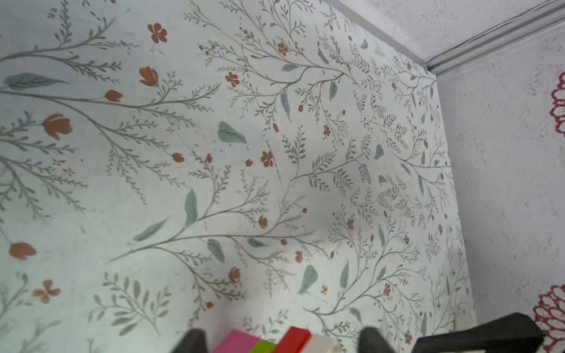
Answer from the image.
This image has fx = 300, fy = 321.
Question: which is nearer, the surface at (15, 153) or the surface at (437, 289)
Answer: The surface at (15, 153).

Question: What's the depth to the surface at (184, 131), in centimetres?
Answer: Approx. 24.8 centimetres.

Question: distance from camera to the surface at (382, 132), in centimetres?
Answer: Approx. 46.1 centimetres.

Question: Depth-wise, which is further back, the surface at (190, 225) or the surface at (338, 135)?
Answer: The surface at (338, 135).

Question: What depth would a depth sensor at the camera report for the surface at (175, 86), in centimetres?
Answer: Approx. 24.5 centimetres.

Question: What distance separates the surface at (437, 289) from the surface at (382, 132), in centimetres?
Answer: Approx. 27.2 centimetres.

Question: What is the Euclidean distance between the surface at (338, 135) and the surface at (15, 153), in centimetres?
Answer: Approx. 31.2 centimetres.

